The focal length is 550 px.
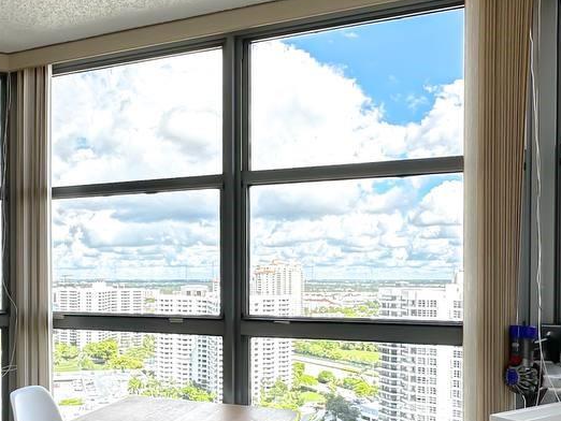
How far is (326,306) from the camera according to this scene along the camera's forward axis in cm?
277

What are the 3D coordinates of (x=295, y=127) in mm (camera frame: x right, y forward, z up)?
(39, 2918, 396)

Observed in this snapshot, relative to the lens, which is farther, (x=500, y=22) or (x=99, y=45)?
(x=99, y=45)

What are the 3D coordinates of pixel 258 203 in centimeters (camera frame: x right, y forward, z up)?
(-14, 294, 2)

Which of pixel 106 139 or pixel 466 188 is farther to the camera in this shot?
pixel 106 139

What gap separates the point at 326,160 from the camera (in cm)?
285

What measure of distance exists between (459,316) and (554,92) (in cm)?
98

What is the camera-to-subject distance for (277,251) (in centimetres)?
288

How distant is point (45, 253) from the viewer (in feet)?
9.98

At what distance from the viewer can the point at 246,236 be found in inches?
115

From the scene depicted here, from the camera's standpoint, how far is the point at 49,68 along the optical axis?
3.17 meters

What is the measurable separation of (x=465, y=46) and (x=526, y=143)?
1.62 ft

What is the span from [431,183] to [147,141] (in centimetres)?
151

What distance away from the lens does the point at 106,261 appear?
3.08m

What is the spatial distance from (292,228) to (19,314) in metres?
1.69

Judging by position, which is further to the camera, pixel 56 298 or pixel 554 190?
pixel 56 298

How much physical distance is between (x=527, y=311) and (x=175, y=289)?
168 centimetres

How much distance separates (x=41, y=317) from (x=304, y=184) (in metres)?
1.68

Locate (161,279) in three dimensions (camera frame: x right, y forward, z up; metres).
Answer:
(-0.69, 3.01, -0.40)

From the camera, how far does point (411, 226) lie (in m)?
2.73

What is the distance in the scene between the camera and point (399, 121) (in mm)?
2799
